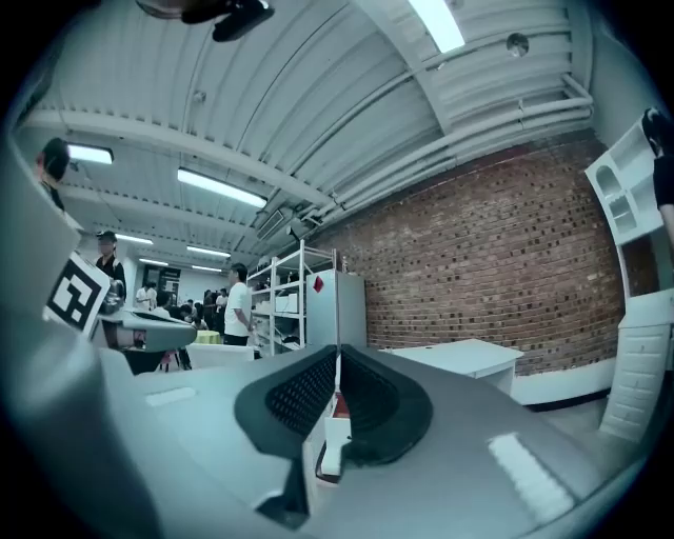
[request] Is the spot at (256, 284) or is the spot at (344, 233) the farther one from the camera?
[1] the spot at (344, 233)
[2] the spot at (256, 284)
[reply] 2
[request] How far does the camera sit from the spot at (375, 236)?
[1] 62cm
[2] 113cm
[3] 34cm
[4] 204cm
[reply] 4
[request] From this vantage point, how far off is the spot at (365, 334)?
[1] 126cm
[2] 86cm
[3] 268cm
[4] 184cm
[reply] 4
[request] What's the distance to the spot at (265, 308) from the camera position?
[1] 130cm
[2] 89cm
[3] 191cm
[4] 279cm
[reply] 4
[request] What's the spatial distance between the spot at (256, 284) and the spot at (265, 308)?
[1] 206cm
[2] 99cm
[3] 48cm
[reply] 2
[request] If I'm looking through this camera, how far away is the spot at (326, 228)?
[1] 157cm
[2] 280cm
[reply] 2
[request] Guess how far the spot at (326, 330) is from the lens.
[1] 289cm
[2] 158cm
[3] 87cm
[reply] 2
